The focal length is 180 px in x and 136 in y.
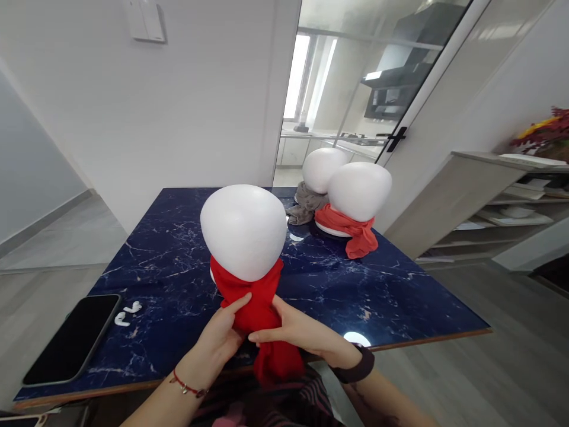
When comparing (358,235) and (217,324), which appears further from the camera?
(358,235)

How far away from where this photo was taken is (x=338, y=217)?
0.588 meters

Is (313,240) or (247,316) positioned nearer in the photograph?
(247,316)

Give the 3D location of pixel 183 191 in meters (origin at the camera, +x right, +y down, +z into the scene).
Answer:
(-0.464, -0.134, 0.784)

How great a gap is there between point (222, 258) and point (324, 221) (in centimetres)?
40.9

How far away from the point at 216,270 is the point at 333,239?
391 millimetres

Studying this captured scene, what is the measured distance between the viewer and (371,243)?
1.752ft

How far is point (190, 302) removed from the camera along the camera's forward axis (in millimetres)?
359

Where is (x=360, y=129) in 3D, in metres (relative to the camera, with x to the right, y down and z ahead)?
(0.978, -1.466, 2.601)

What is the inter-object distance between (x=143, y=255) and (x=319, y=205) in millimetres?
614

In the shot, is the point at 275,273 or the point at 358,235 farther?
the point at 358,235

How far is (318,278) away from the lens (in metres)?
0.467

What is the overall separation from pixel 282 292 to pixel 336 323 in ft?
0.407

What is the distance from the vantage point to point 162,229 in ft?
1.786

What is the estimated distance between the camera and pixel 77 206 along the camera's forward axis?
1.614 m

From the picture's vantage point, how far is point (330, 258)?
53.6 centimetres

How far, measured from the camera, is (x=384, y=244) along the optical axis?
0.617 m

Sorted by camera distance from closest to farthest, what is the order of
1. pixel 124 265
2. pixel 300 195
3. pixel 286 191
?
pixel 124 265, pixel 300 195, pixel 286 191

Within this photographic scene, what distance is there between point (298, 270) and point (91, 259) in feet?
6.311

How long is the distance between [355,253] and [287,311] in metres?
0.336

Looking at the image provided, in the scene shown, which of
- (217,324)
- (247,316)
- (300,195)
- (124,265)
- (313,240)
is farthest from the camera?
(300,195)

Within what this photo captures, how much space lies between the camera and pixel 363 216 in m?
0.555

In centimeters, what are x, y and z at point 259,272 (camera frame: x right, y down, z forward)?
(-4.5, 13.6, 31.6)
